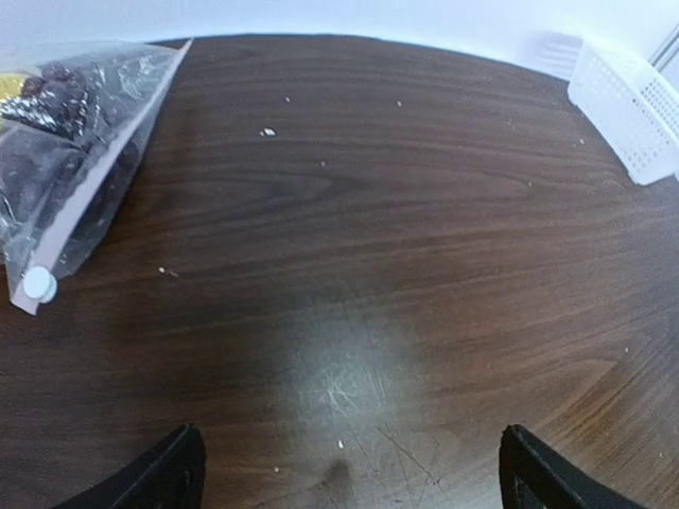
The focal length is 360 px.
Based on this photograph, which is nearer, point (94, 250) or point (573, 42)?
point (94, 250)

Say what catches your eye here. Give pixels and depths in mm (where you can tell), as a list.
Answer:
- bag (80,159)
- white slider (39,282): 126 mm

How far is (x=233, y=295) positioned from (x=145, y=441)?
10.4 cm

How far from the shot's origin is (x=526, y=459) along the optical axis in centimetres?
7.5

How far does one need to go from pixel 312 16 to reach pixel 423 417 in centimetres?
43.4

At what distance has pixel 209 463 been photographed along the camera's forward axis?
0.17 meters

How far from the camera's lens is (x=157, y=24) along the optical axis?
1.011 ft

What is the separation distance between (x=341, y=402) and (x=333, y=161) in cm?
18.1

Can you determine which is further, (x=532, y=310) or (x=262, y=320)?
(x=532, y=310)

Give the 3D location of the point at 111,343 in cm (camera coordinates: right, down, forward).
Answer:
(-14.3, 4.7, 18.0)

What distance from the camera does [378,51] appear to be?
373 mm

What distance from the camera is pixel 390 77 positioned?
1.148 ft

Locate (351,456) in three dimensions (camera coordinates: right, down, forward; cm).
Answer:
(0.2, 11.0, 18.5)

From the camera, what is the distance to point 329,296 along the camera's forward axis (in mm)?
226

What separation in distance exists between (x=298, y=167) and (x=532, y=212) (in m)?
0.22

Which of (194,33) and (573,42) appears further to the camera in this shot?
(573,42)

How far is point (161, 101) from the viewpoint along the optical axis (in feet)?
0.89

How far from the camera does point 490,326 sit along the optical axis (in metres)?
0.24
